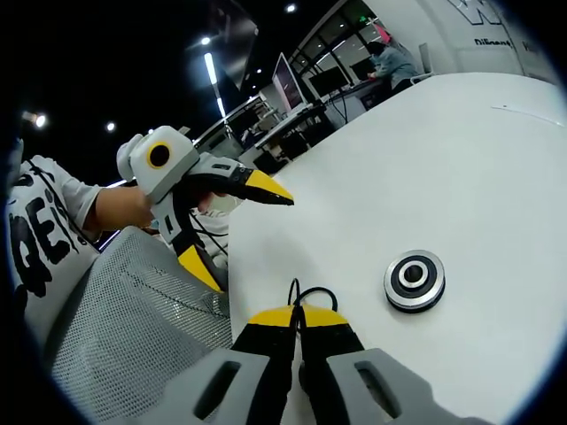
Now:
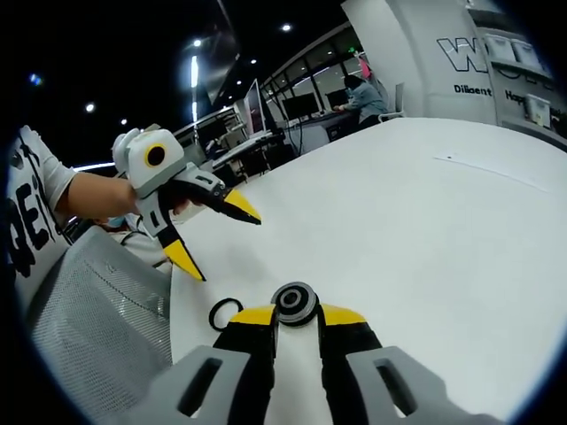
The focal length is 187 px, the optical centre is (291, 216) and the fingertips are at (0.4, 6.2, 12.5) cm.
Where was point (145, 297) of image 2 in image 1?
[197, 298]
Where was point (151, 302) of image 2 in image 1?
[205, 301]
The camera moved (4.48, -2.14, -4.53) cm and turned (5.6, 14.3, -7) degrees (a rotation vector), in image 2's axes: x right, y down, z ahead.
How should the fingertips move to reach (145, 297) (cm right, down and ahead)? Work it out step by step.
Same point in image 1: (197, 298)
Lens distortion: too large to triangulate
Depth ≈ 21.0 cm
Right of the camera ≈ -23.4 cm
Down from the camera ≈ 13.1 cm
Offset = (right, down, depth) - fingertips = (-23.4, 13.1, 21.0) - (0.4, 6.2, 12.5) = (-23.8, 6.9, 8.5) cm
Between the fingers? no
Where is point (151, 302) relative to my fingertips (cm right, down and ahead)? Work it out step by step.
Same point in image 1: (205, 301)
Lens distortion: too large to triangulate
Depth ≈ 21.4 cm
Right of the camera ≈ -22.4 cm
Down from the camera ≈ 13.8 cm
Offset = (right, down, depth) - fingertips = (-22.4, 13.8, 21.4) - (0.4, 6.2, 12.5) = (-22.8, 7.6, 8.9) cm
Between the fingers? no
